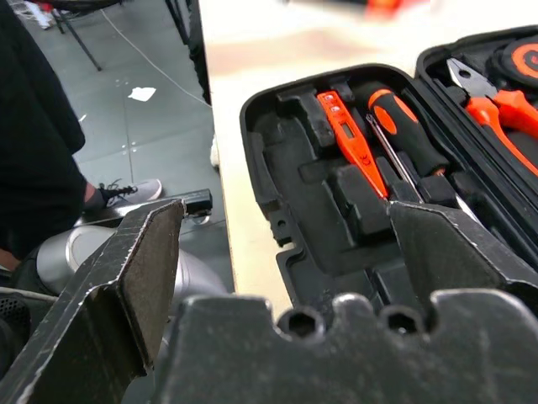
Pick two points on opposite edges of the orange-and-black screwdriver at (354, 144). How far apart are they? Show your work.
Real size ~ 1.8 cm
Edges: (342, 152), (365, 139)
Size in the image = sqrt((365 - 342)**2 + (152 - 139)**2) = 26 px
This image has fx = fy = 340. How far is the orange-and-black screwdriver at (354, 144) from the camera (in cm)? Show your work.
Depth = focal length * real size / size in the image = 340 * 1.8 / 26 = 23.5 cm
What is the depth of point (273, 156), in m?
0.251
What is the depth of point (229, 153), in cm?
26.6
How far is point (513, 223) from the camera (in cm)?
18.7
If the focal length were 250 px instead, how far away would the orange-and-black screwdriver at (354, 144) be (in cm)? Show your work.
Depth = focal length * real size / size in the image = 250 * 1.8 / 26 = 17.3 cm
